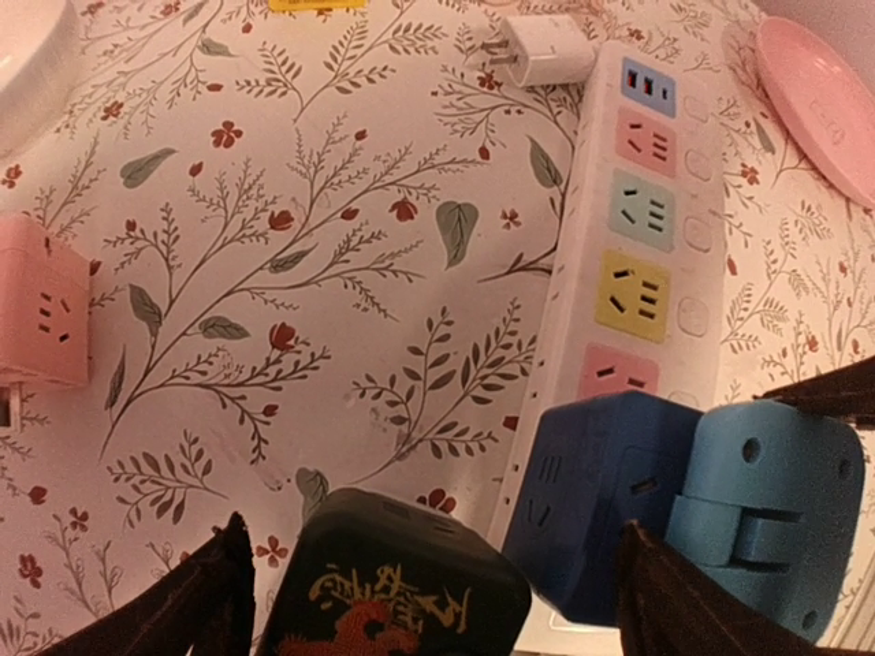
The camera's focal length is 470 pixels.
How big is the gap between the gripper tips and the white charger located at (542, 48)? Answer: 0.237 meters
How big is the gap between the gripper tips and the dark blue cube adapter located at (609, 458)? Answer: 0.046 meters
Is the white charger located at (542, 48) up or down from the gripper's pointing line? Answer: up
